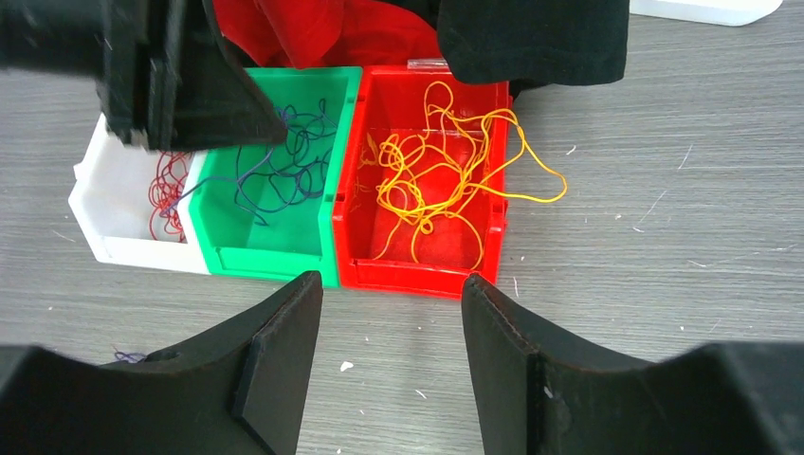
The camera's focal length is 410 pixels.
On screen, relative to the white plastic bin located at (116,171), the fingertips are lower.
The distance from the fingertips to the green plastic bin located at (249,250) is 22.2 cm.
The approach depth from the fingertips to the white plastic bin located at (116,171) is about 20.7 cm.
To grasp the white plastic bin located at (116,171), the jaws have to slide left.
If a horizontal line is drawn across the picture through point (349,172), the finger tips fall below it.
